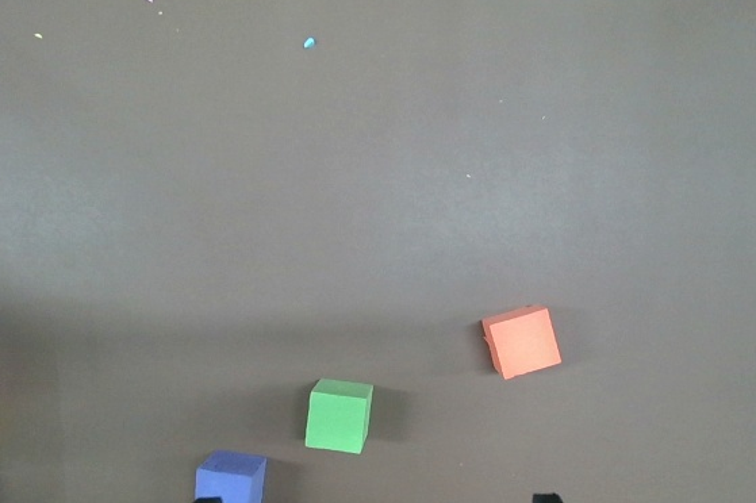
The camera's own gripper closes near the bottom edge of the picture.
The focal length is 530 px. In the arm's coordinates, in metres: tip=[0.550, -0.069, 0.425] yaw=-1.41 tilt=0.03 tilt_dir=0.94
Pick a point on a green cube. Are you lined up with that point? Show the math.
Green cube: pixel (337, 425)
Going straight down, the gripper lands at: (409, 329)
Offset right in the picture ≈ -0.074 m
Offset up in the picture ≈ -0.092 m
Picture right, in the arm's axes = (cos(yaw), sin(yaw)) = (cos(-1.41), sin(-1.41)) = (0.160, -0.987)
Picture up, in the arm's axes = (-sin(yaw), cos(yaw)) = (0.987, 0.160)
Move = offset right × picture right + offset up × picture up = -0.074 × (0.160, -0.987) + (-0.092) × (0.987, 0.160) = (-0.103, 0.058) m
Target = tip + move = (0.550, -0.069) + (-0.103, 0.058) = (0.447, -0.011) m
Length of the move = √((-0.103)² + 0.058²) = 0.118 m
Lined up (within 0.02 m)? 0.118 ≥ 0.02, so no
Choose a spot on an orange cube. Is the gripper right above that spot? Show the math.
Orange cube: pixel (521, 336)
Going straight down, the gripper lands at: (409, 329)
Offset right in the picture ≈ 0.114 m
Offset up in the picture ≈ -0.001 m
Picture right, in the arm's axes = (cos(yaw), sin(yaw)) = (cos(-1.41), sin(-1.41)) = (0.160, -0.987)
Picture up, in the arm's axes = (-sin(yaw), cos(yaw)) = (0.987, 0.160)
Move = offset right × picture right + offset up × picture up = 0.114 × (0.160, -0.987) + (-0.001) × (0.987, 0.160) = (0.017, -0.113) m
Target = tip + move = (0.550, -0.069) + (0.017, -0.113) = (0.567, -0.182) m
Length of the move = √(0.017² + (-0.113)²) = 0.114 m
Lined up (within 0.02 m)? 0.114 ≥ 0.02, so no
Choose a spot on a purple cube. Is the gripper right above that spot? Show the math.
Purple cube: pixel (229, 475)
Going straight down, the gripper lands at: (409, 329)
Offset right in the picture ≈ -0.189 m
Offset up in the picture ≈ -0.147 m
Picture right, in the arm's axes = (cos(yaw), sin(yaw)) = (cos(-1.41), sin(-1.41)) = (0.160, -0.987)
Picture up, in the arm's axes = (-sin(yaw), cos(yaw)) = (0.987, 0.160)
Move = offset right × picture right + offset up × picture up = -0.189 × (0.160, -0.987) + (-0.147) × (0.987, 0.160) = (-0.175, 0.163) m
Target = tip + move = (0.550, -0.069) + (-0.175, 0.163) = (0.375, 0.094) m
Length of the move = √((-0.175)² + 0.163²) = 0.239 m
Lined up (within 0.02 m)? 0.239 ≥ 0.02, so no
